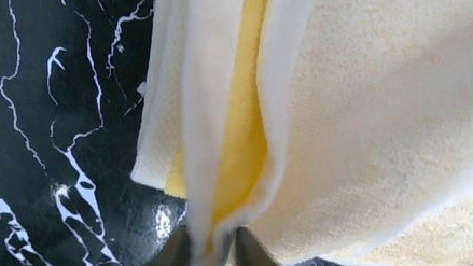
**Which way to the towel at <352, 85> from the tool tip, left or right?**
Right.

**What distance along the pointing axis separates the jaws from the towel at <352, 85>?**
3.5 centimeters.

